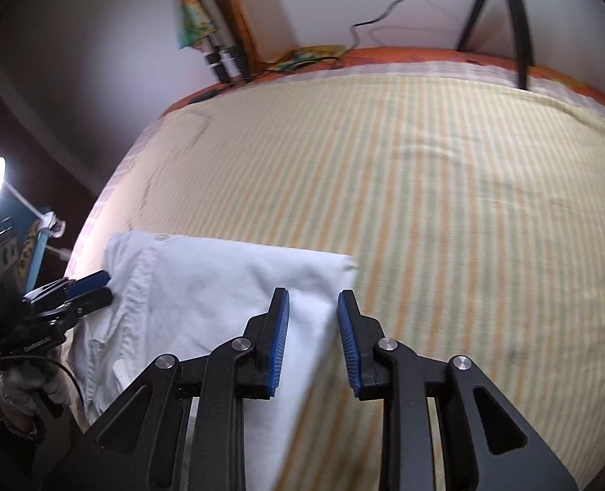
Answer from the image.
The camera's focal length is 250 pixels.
If you measured straight from the spot at [356, 285] to the spot at [496, 297] with a ruler, what would you get?
about 80 mm
Going by depth from the camera, is the spot at [356, 285] the nearer one relative to the spot at [416, 34]? True or false?
true
Tell me whether the spot at [340, 434] is closer to the camera than the spot at [181, 303]. True or false?
true
What's the extra depth of the spot at [124, 193] beyond the spot at [496, 297]?
about 218 mm
The spot at [181, 303] is how far from the spot at [124, 193]?
about 302 mm
Give me the depth of the spot at [469, 238].
about 120 mm
The spot at [340, 434] from the spot at [469, 238], distance?
about 128 mm
